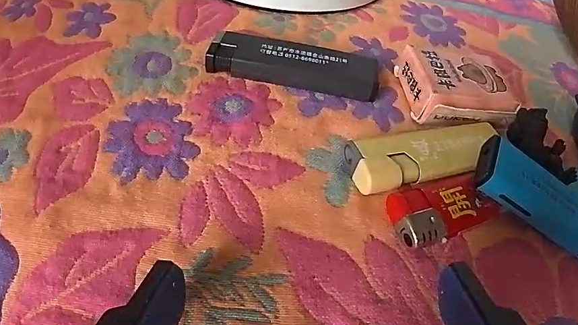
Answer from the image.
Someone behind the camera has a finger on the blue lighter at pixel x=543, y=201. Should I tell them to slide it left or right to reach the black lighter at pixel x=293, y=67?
left
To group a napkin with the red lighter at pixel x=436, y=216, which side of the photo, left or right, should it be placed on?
right
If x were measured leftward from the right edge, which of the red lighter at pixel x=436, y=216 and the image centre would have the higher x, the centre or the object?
the centre
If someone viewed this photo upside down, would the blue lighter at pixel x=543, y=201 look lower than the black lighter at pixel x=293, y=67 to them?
no
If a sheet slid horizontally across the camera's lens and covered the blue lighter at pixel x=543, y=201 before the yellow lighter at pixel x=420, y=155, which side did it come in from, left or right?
right
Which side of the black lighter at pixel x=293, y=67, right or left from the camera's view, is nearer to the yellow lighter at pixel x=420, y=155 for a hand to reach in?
right
